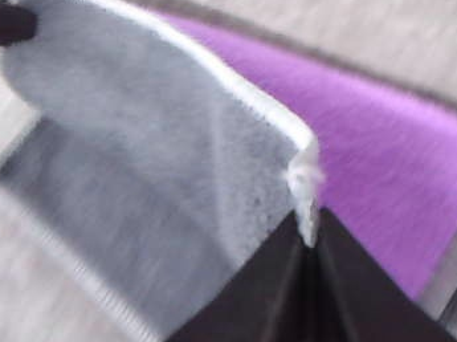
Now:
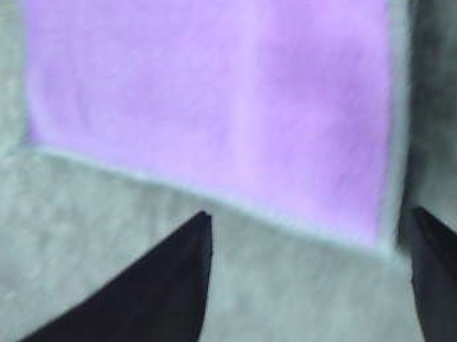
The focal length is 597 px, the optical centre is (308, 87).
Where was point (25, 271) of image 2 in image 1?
out of view
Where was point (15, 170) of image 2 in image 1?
out of view
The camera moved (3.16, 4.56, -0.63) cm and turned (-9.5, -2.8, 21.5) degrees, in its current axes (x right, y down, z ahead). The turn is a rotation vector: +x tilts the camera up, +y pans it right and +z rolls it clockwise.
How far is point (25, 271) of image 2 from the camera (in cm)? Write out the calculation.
Match in image 1: out of view, so can't triangulate
Depth ≈ 31.6 cm
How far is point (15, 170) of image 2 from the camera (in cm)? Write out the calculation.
Match in image 1: out of view, so can't triangulate
Depth ≈ 32.7 cm
